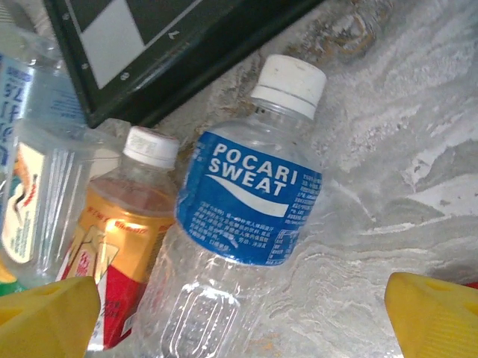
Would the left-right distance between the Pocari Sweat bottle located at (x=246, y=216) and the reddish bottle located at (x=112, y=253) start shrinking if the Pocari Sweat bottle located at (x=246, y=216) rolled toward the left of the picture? yes
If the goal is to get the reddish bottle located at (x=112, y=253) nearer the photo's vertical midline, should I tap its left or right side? left
